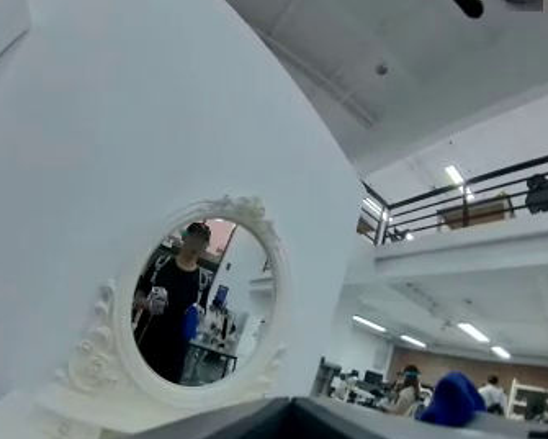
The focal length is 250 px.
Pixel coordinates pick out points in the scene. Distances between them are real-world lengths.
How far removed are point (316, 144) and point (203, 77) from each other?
0.562 metres

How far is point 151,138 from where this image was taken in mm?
792

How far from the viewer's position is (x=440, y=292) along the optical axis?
3.383m

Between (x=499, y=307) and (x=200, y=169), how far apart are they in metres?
4.853

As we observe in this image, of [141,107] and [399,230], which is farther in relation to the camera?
[399,230]

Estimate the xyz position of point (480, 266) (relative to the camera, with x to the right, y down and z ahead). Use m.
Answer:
(2.160, 0.390, 2.098)

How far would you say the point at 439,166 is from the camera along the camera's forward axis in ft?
16.058

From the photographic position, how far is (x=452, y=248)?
241.5cm

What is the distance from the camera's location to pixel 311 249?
98.5cm

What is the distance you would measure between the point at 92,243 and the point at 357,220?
42.44 inches

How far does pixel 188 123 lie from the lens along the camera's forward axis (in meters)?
0.872

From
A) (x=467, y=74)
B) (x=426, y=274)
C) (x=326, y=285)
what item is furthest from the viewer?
(x=467, y=74)

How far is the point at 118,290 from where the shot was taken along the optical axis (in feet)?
1.998

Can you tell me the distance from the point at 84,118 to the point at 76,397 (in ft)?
2.770

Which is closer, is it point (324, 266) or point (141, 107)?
point (141, 107)

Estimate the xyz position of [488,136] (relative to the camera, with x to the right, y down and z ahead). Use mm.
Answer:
(3977, -1779, 3827)

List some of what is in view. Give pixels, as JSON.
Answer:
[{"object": "mirror", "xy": [200, 312]}]

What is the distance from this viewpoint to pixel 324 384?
355.6cm
